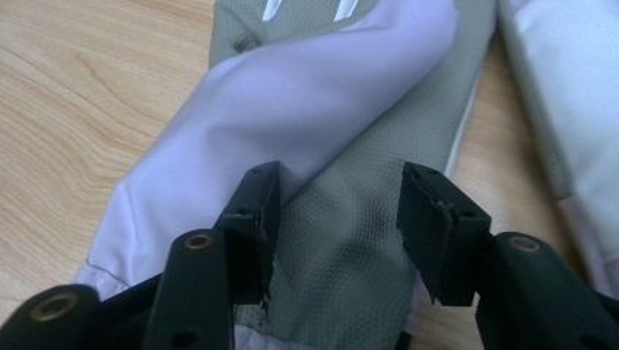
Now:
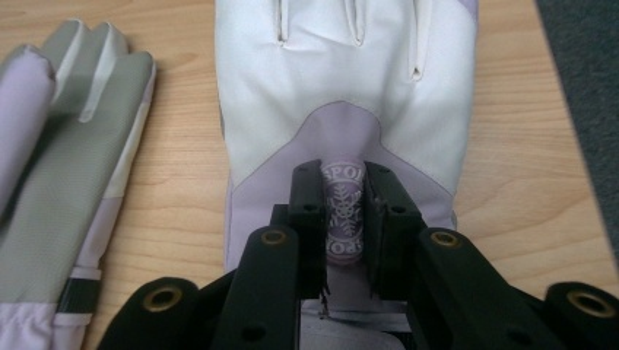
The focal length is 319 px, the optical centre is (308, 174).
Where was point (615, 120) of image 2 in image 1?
out of view
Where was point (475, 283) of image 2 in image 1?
on the gripper
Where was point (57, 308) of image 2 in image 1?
out of view
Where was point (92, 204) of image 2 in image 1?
out of view
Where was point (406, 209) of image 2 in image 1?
on the gripper
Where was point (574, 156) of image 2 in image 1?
out of view
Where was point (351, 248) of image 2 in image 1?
moved
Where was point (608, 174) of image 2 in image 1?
out of view
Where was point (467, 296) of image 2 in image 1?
on the gripper
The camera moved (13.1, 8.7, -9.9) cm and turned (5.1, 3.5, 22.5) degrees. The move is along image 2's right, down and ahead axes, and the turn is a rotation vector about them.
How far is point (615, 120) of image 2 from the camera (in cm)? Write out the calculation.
In image 1: out of view, so can't triangulate
Depth by eye ≈ 77.6 cm
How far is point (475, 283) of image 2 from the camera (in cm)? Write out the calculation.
In image 1: it moves with the camera, so can't triangulate
Depth by eye ≈ 5.7 cm
